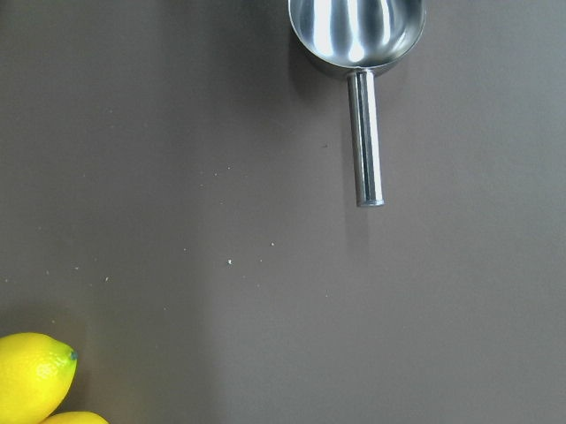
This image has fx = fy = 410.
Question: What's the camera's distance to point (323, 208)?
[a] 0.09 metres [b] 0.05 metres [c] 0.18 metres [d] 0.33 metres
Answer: [d]

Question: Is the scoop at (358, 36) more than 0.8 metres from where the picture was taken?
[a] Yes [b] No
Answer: [b]

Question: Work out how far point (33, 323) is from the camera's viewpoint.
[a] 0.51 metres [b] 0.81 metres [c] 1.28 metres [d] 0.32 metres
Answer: [d]

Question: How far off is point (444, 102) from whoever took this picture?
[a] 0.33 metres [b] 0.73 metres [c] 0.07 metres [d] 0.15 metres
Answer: [a]

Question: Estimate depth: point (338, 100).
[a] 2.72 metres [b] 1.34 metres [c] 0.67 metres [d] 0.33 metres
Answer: [d]

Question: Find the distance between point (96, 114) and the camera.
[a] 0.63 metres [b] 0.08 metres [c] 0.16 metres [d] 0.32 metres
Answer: [d]

